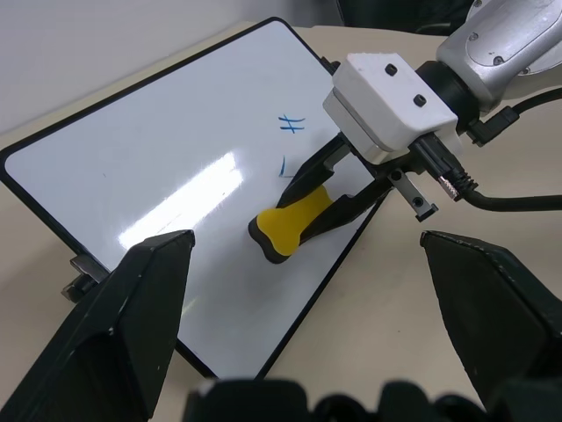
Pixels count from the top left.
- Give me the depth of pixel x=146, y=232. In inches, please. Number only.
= 8.6
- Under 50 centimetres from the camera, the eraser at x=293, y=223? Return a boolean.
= True
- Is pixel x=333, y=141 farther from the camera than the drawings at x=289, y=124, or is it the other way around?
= drawings at x=289, y=124
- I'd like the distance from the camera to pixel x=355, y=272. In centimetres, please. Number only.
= 28.9
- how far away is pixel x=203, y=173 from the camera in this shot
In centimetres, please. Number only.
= 25.2
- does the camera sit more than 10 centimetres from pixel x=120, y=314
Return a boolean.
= False
